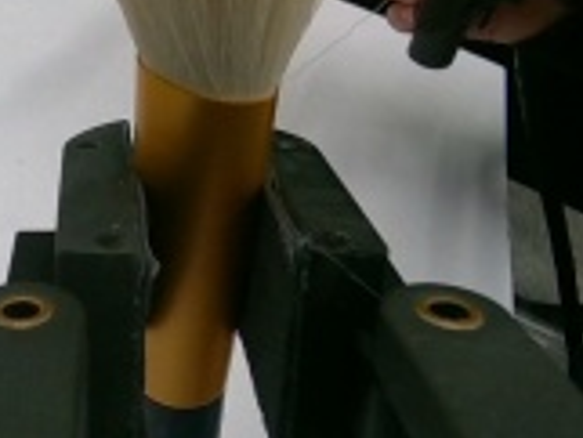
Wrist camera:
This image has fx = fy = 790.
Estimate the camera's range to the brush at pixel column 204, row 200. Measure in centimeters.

9.2 centimetres.

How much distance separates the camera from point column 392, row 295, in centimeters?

8.2 centimetres.

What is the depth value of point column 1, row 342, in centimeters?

6.7 centimetres.

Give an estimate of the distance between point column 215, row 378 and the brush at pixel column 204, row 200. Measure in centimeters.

3.0 centimetres.

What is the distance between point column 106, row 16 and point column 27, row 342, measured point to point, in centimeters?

42.3 centimetres.

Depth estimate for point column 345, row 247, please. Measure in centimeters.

8.4 centimetres.

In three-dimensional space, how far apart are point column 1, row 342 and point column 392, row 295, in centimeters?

3.8 centimetres.

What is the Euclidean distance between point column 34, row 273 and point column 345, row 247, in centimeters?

3.3 centimetres.

